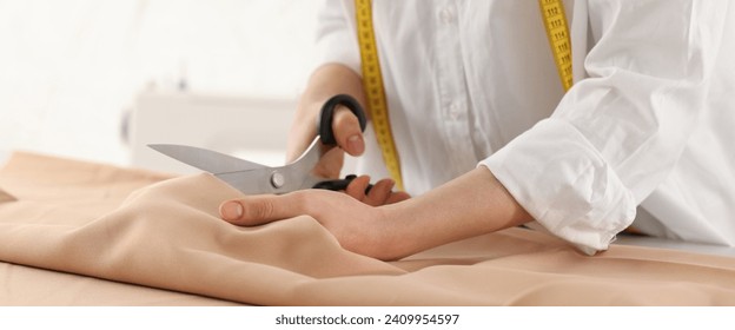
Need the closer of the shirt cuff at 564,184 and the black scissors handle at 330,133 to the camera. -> The shirt cuff.
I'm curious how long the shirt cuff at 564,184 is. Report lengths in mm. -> Around 125 mm.
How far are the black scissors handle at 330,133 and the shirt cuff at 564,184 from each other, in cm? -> Around 31.3 cm.
